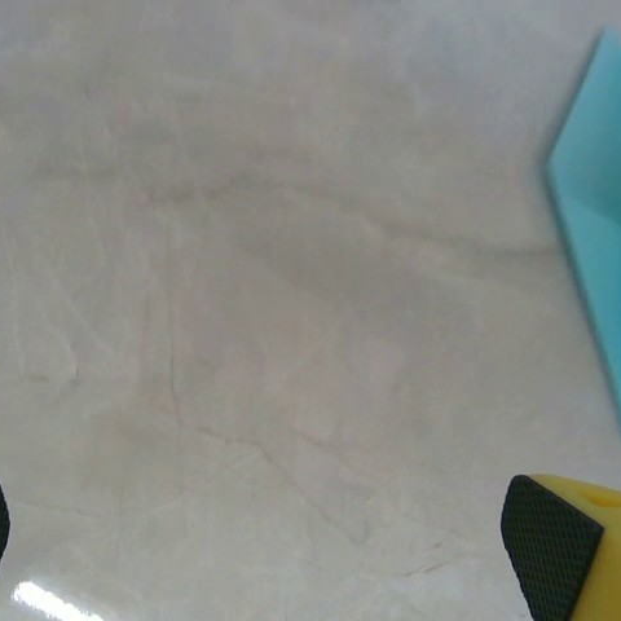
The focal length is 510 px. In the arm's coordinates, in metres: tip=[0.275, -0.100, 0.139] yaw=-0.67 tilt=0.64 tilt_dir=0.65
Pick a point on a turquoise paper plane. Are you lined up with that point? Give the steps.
Turquoise paper plane: pixel (608, 168)
Going straight down, the gripper lands at: (198, 443)
Error right in the image: about 0.208 m
Error up in the image: about 0.133 m
Image right, in the arm's axes = (cos(yaw), sin(yaw)) = (cos(-0.67), sin(-0.67)) = (0.784, -0.621)
Image up, in the arm's axes = (-sin(yaw), cos(yaw)) = (0.621, 0.784)
Move = error right * image right + error up * image up = 0.208 * (0.784, -0.621) + 0.133 * (0.621, 0.784) = (0.246, -0.025) m
Target = tip + move = (0.275, -0.100) + (0.246, -0.025) = (0.521, -0.125) m
Length of the move = sqrt(0.246^2 + (-0.025)^2) = 0.247 m
Lined up (within 0.02 m)? 0.247 >= 0.02, so no
